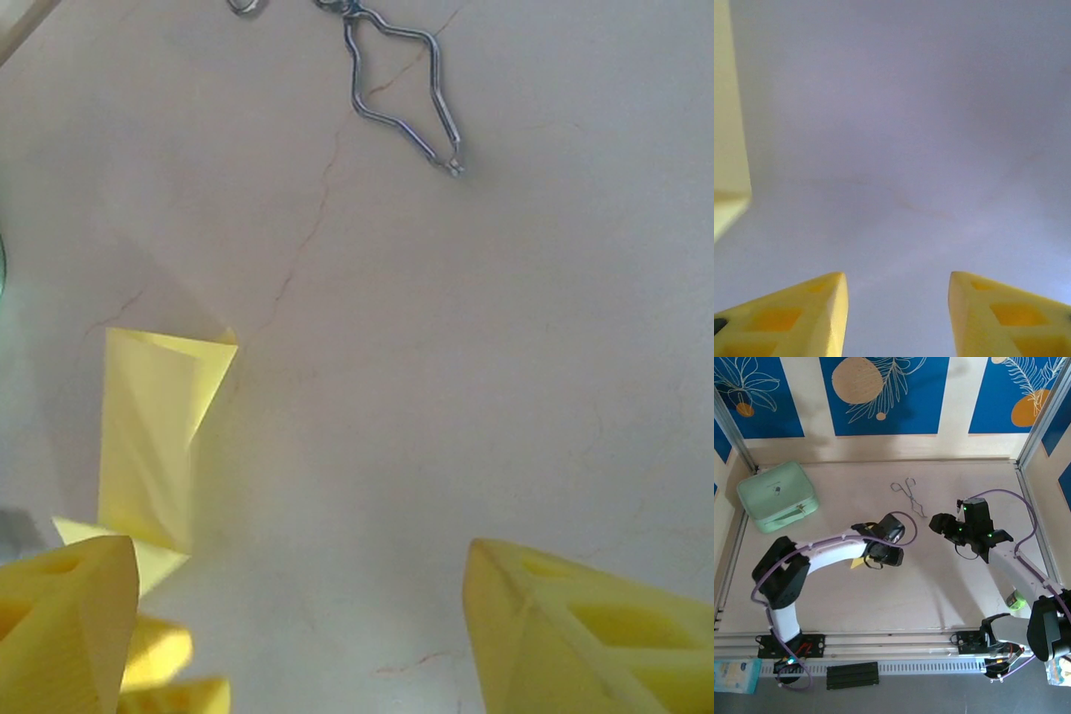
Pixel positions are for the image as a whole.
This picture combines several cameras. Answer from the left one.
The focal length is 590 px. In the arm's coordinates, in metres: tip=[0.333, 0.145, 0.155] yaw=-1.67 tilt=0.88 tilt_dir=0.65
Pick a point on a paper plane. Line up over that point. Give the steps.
Paper plane: at (155, 432)
Where the gripper would land: (561, 497)
Error right in the image ≈ -0.219 m
Error up in the image ≈ 0.023 m
Image right, in the arm's axes = (cos(yaw), sin(yaw)) = (cos(-1.67), sin(-1.67)) = (-0.099, -0.995)
Image up, in the arm's axes = (-sin(yaw), cos(yaw)) = (0.995, -0.099)
Move = error right * image right + error up * image up = -0.219 * (-0.099, -0.995) + 0.023 * (0.995, -0.099) = (0.045, 0.216) m
Goal = tip + move = (0.333, 0.145) + (0.045, 0.216) = (0.378, 0.361) m
Length of the move = sqrt(0.045^2 + 0.216^2) = 0.221 m
Already lined up (within 0.02 m)? 0.221 >= 0.02, so no
